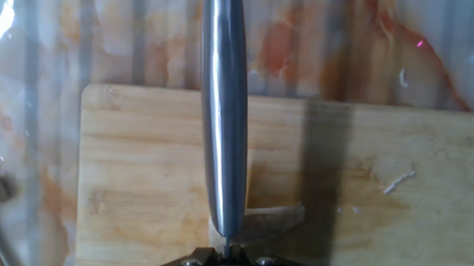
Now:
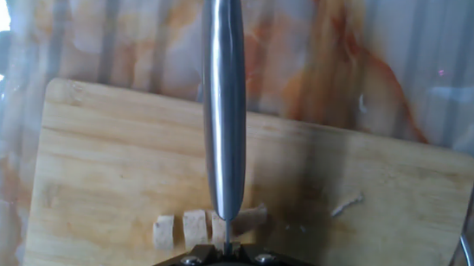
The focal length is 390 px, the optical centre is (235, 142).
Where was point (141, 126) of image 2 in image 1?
[181, 123]
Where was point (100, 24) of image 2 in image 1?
[129, 25]
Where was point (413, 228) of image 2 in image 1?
[467, 199]
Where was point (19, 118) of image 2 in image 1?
[56, 128]
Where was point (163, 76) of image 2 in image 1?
[197, 72]
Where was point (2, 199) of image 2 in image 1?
[45, 211]
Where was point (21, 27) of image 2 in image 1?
[48, 37]
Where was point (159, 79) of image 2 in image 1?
[193, 75]
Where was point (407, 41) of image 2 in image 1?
[441, 10]
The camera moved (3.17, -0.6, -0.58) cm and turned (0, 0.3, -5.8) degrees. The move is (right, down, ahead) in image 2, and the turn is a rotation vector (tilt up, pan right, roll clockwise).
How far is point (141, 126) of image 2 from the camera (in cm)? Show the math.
In image 1: (181, 123)
Lens distortion: small
Without the rotation = (181, 123) rotated by (0, -0.3, 5.8) degrees = (181, 118)
Parallax in x = 181 − 141 = 40 px
Pixels from centre = 181 − 235 = -54 px
Depth = (focal length × move right − pixels from centre × move ahead) ÷ parallax = (390 × 3.17 − (-54) × (-0.58)) ÷ 40 = (1236.3 − 31.32) ÷ 40 = 1204.98 ÷ 40 = 30.1 cm
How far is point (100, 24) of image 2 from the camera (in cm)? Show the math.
In image 1: (129, 25)
Lens distortion: small
Without the rotation = (129, 25) rotated by (0, -0.3, 5.8) degrees = (139, 15)
Parallax in x = 139 − 100 = 39 px
Pixels from centre = 139 − 235 = -96 px
Depth = (focal length × move right − pixels from centre × move ahead) ÷ parallax = (390 × 3.17 − (-96) × (-0.58)) ÷ 39 = (1236.3 − 55.68) ÷ 39 = 1180.62 ÷ 39 = 30.3 cm
